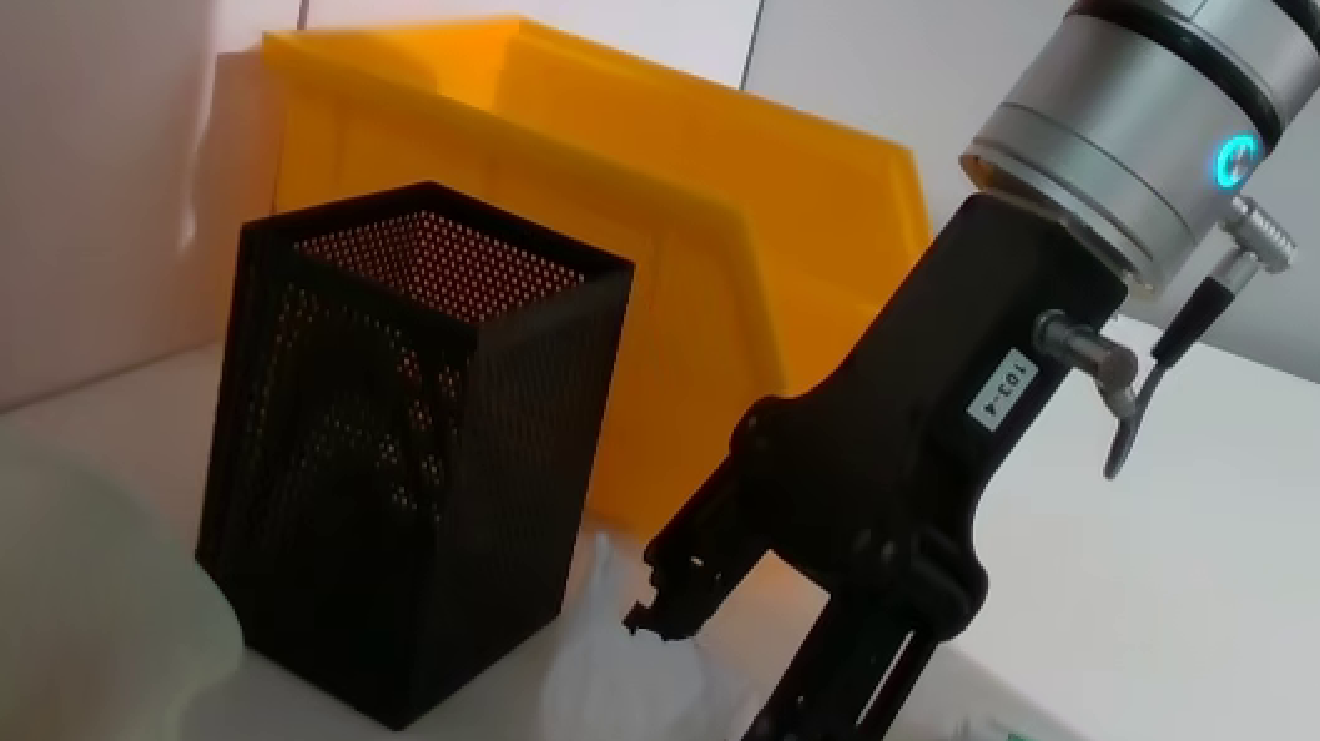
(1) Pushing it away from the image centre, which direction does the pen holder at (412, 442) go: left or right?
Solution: left
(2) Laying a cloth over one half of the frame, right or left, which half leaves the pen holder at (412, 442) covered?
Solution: left
